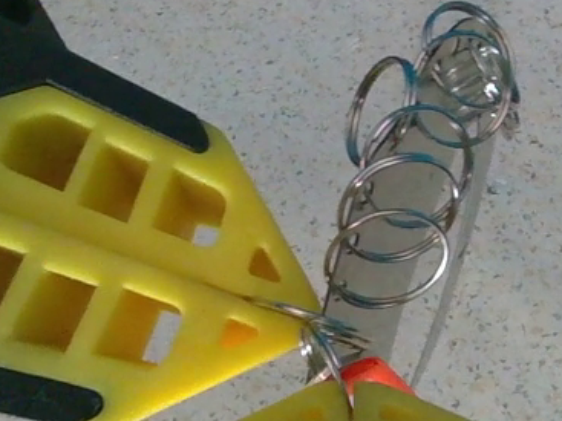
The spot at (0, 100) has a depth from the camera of 8.9 cm.
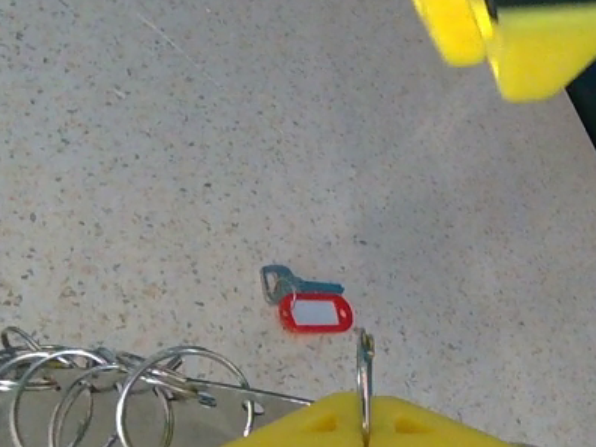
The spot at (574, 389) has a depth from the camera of 40.7 cm.
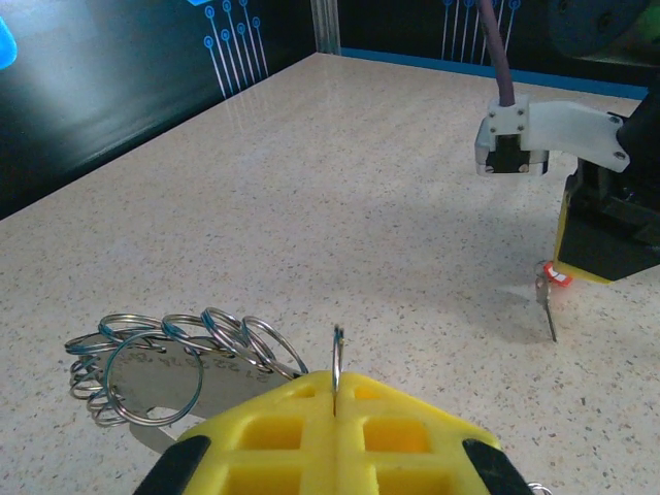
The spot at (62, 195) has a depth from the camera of 50.8 cm.
